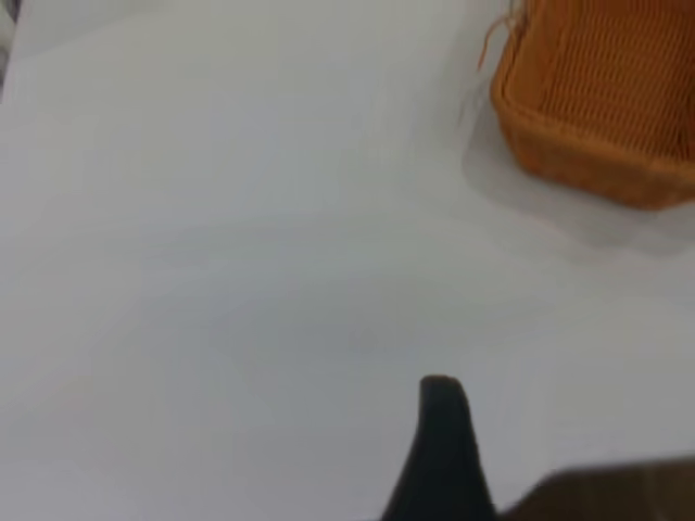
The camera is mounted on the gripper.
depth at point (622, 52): 23.4 inches
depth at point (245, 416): 18.9 inches
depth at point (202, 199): 22.4 inches
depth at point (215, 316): 20.4 inches
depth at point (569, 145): 19.0 inches
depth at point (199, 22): 26.3 inches
